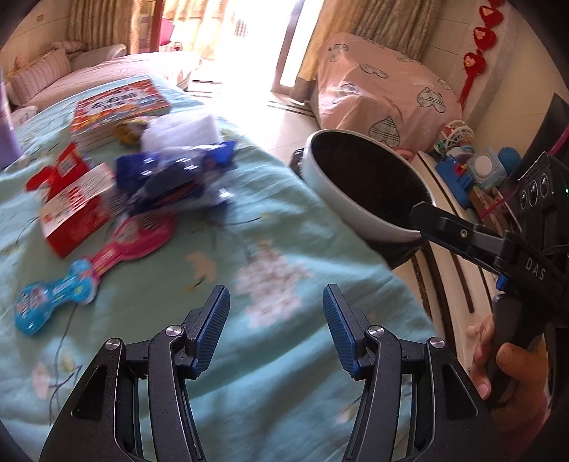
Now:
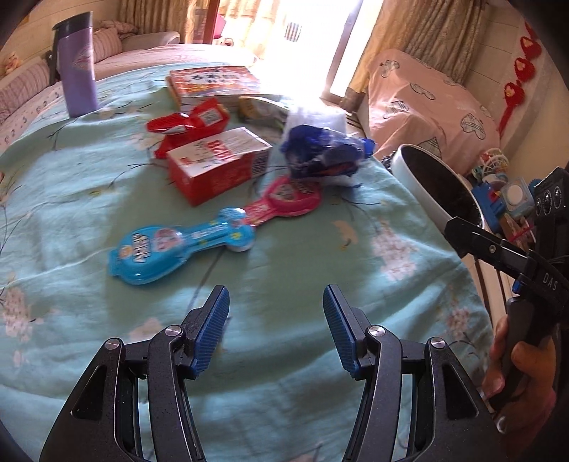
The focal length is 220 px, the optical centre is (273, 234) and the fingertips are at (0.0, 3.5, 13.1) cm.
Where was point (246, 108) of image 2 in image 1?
[123, 134]
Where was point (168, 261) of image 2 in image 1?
[39, 317]
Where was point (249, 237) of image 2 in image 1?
[88, 291]
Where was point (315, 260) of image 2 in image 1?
[155, 308]
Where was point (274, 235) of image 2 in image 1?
[117, 283]
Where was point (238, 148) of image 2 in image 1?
[92, 190]
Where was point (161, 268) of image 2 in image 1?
[38, 322]
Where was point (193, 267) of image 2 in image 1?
[58, 319]
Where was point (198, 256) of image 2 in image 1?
[60, 309]
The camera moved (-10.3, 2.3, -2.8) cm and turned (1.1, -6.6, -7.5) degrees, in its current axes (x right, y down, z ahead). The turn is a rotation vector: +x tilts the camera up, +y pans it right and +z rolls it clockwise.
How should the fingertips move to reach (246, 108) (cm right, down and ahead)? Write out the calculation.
Match in image 1: (123, 134)
Lens distortion: too large to triangulate
Estimated depth ≈ 24.4 cm
Right of the camera ≈ -3.5 cm
Down from the camera ≈ -15.9 cm
Offset = (right, down, depth) - fingertips = (-3.5, -15.9, 24.4) - (0.0, 3.5, 13.1) = (-3.5, -19.4, 11.3) cm
Between the fingers? no
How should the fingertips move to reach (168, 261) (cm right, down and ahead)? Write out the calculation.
Match in image 1: (39, 317)
Lens distortion: too large to triangulate
Estimated depth ≈ 12.7 cm
Right of the camera ≈ -6.6 cm
Down from the camera ≈ 1.7 cm
Offset = (right, down, depth) - fingertips = (-6.6, 1.7, 12.7) - (0.0, 3.5, 13.1) = (-6.6, -1.8, -0.4) cm
Between the fingers? no
